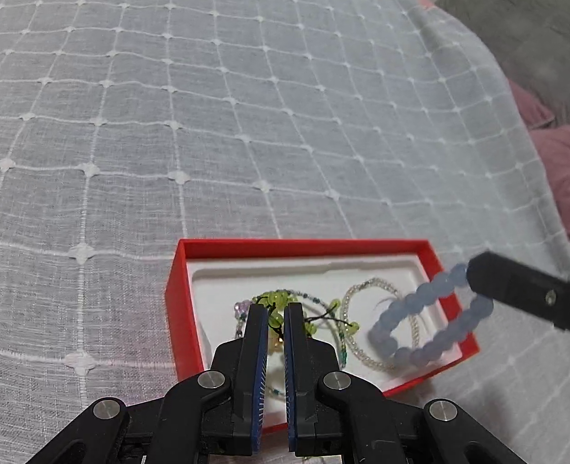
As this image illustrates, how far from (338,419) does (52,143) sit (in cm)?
27.7

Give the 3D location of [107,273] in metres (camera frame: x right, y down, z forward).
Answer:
(-0.108, 0.026, 0.182)

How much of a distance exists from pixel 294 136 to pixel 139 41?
0.813 feet

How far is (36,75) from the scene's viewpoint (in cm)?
26.0

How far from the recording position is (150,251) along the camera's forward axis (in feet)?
0.672

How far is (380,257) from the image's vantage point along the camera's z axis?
0.222 meters

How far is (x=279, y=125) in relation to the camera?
0.364 m

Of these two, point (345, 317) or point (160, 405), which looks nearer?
point (160, 405)

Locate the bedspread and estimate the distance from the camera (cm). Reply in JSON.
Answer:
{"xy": [189, 97], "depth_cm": 32.9}

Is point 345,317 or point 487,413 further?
point 487,413

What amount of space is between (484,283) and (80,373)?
19.9 centimetres

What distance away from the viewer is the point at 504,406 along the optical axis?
0.759 ft

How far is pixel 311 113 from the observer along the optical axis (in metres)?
0.410

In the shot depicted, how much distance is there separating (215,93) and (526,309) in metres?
0.359

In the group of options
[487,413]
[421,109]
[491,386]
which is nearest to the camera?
[487,413]

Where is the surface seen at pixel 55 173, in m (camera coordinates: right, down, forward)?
(-0.171, -0.043, 0.205)

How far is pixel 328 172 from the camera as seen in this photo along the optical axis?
1.118 ft

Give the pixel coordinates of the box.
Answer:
(439, 261)

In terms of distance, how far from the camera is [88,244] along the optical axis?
0.614ft
